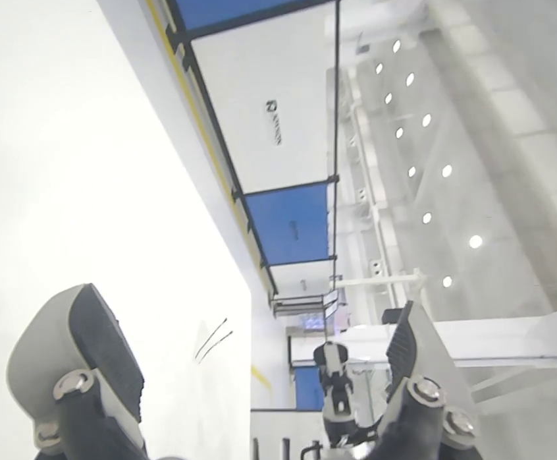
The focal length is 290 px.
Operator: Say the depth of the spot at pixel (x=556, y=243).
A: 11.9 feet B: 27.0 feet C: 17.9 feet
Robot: A
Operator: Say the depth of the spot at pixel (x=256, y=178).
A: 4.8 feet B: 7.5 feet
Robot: B
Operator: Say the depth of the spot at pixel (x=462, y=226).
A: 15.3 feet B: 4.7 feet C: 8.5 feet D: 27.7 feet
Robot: A
